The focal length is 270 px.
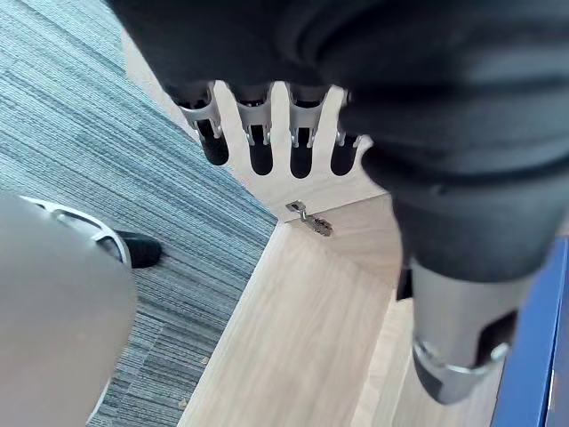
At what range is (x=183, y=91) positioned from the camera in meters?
0.102

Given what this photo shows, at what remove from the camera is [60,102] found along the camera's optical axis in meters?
0.527

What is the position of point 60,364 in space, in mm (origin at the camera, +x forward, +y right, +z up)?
(183, -158, -98)

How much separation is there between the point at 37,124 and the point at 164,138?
0.219m

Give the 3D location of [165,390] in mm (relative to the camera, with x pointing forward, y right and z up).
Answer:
(544, -255, -341)

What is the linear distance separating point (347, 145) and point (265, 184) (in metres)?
0.406

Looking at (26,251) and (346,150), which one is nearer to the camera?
(346,150)

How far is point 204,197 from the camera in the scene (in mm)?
626

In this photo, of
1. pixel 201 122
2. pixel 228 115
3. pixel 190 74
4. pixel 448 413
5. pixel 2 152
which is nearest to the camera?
pixel 190 74

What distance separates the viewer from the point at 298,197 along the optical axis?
505 millimetres

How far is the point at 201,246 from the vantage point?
0.609 m

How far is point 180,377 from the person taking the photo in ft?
1.831

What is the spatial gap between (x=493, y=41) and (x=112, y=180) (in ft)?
2.134

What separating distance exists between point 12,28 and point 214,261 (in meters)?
0.600

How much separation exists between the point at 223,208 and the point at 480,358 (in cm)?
61.6

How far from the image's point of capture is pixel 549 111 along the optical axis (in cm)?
3.7

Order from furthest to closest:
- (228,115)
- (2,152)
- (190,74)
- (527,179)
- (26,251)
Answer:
(2,152) > (228,115) > (26,251) > (190,74) > (527,179)

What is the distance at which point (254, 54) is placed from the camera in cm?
6.1

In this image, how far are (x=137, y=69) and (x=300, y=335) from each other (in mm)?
620

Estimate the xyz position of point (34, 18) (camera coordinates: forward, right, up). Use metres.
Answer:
(0.522, -0.513, 0.402)

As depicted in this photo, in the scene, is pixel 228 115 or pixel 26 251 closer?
pixel 26 251

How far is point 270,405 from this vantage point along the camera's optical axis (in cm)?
55.8
